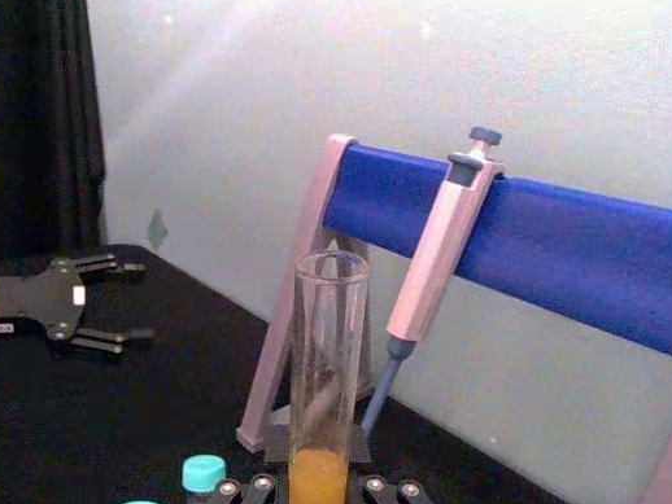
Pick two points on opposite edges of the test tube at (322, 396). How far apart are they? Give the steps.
Actual size ~ 1.6 cm
Edges: (291, 395), (355, 398)
Size in pixels = sqrt((355 - 291)**2 + (398 - 395)**2) = 64 px
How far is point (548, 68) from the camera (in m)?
0.377
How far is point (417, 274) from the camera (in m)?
0.313
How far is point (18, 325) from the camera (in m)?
0.382
